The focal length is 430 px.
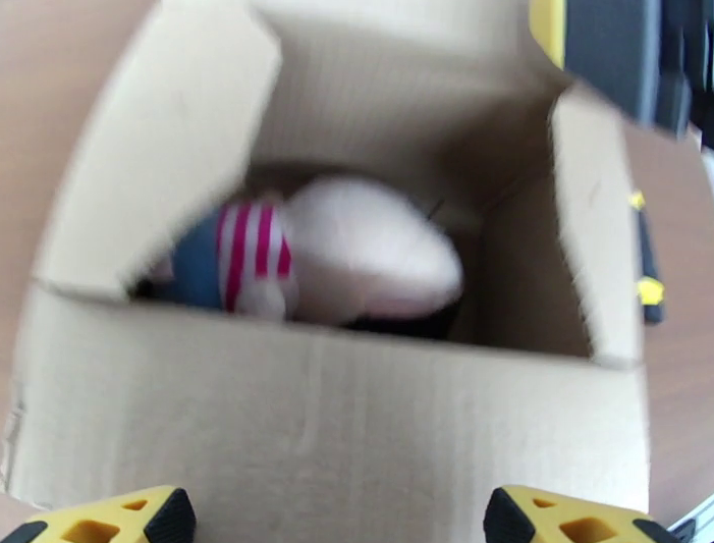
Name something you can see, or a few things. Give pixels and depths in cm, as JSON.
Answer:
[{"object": "doll", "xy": [365, 248], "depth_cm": 19.1}]

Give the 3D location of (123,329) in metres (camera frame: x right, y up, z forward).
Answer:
(-0.066, -0.016, 0.108)

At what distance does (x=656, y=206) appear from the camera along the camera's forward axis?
0.41 metres

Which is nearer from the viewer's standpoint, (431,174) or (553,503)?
(553,503)

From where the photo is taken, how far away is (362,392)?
0.12m

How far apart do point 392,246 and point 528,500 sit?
0.13m

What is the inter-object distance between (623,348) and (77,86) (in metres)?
0.43

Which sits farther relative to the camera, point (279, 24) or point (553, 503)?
point (279, 24)

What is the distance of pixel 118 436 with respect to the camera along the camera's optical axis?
0.10m

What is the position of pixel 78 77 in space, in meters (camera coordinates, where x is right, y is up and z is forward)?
(-0.249, 0.180, 0.293)

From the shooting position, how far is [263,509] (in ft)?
0.32

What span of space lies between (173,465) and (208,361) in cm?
3.1

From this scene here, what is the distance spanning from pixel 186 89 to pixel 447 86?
0.406ft

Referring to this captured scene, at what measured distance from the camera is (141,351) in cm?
10.7

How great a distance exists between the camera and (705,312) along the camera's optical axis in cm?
40.1

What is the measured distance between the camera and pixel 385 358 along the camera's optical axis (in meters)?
0.12

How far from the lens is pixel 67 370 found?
0.322ft

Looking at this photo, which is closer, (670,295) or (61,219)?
(61,219)
